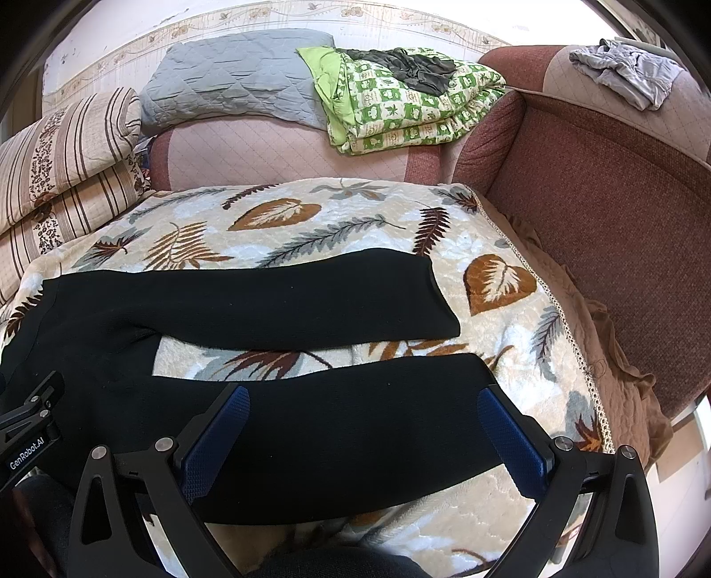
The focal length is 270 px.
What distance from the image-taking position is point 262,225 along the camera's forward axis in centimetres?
40.5

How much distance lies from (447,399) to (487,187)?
69.1 cm

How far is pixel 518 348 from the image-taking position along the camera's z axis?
0.264 m

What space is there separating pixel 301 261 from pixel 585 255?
490 mm

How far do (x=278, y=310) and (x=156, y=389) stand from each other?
135 mm

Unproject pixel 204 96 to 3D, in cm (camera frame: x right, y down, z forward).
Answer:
(-37.9, -50.6, 42.7)

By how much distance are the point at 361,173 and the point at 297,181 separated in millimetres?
155

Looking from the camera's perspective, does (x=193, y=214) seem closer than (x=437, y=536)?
No

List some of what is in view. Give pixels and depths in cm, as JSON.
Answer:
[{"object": "green checked quilt", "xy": [409, 107], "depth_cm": 46.5}]

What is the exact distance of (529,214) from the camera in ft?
1.704

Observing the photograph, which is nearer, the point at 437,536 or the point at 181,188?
the point at 437,536

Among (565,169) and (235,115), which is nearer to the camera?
(565,169)

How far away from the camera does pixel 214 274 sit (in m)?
0.270

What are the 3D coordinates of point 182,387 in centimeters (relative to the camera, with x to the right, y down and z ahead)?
(-13.8, 6.2, 17.1)

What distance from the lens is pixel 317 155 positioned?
0.571 m

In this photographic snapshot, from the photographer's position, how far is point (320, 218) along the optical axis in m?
0.434

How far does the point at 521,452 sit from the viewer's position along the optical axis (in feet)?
0.225

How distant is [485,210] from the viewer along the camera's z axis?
0.559 m
